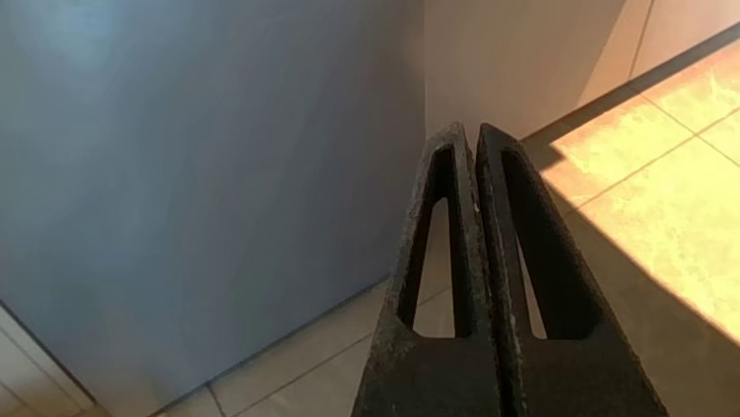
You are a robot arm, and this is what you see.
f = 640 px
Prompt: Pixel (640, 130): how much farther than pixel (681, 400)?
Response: Approximately 0.37 metres.

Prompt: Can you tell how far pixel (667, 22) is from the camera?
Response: Approximately 1.34 metres.

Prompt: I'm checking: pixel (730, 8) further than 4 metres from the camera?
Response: Nope.

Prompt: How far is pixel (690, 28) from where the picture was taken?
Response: Approximately 1.40 metres.

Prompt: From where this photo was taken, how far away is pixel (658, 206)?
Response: Approximately 1.32 metres.

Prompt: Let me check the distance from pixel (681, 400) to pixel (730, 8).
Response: Approximately 0.96 metres.

